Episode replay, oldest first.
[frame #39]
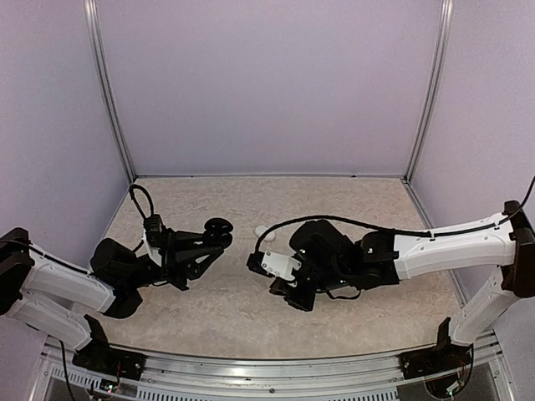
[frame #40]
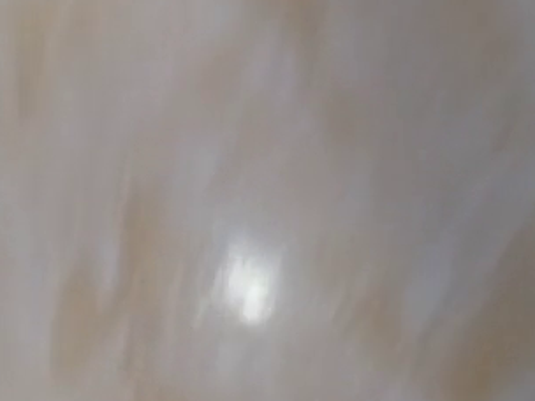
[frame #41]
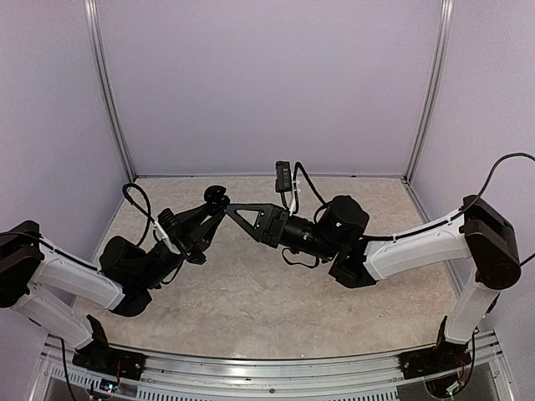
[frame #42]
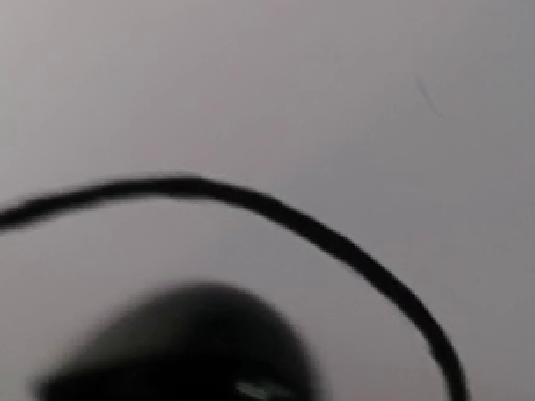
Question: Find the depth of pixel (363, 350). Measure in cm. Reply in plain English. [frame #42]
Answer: Its depth is about 64.0 cm.

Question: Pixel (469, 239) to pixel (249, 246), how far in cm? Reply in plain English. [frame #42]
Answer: That's roughly 15.7 cm.

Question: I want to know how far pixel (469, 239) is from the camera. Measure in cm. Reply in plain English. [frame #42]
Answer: 63.7 cm, roughly.

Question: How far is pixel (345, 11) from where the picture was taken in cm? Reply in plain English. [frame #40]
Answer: Depth: 24.0 cm.

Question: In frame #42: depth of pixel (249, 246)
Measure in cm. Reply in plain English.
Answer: About 63.2 cm.

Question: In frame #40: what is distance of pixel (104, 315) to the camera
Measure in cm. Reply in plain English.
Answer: Approximately 20.9 cm.

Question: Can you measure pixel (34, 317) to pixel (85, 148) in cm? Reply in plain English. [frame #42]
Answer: My estimate is 12.8 cm.

